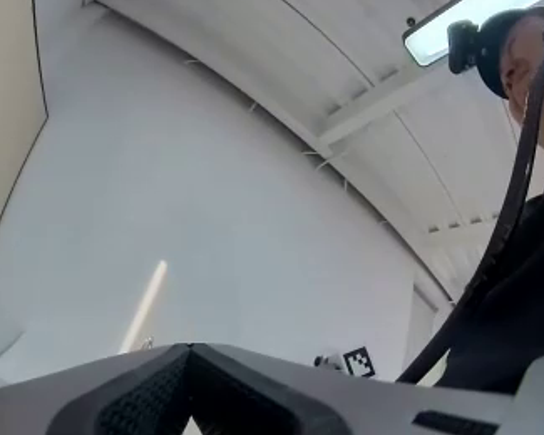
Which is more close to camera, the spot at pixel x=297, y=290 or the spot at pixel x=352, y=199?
the spot at pixel x=297, y=290
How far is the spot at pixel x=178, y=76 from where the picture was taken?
5.2 feet
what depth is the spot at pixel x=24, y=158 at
2.6 feet
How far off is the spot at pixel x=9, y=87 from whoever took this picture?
1.6 feet
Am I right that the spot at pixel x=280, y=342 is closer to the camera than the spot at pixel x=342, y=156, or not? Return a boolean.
true
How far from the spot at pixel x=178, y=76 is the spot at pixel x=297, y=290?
5.7 feet
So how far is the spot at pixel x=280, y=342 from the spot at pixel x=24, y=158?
6.0 feet
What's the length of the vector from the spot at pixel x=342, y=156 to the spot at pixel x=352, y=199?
1.8 feet
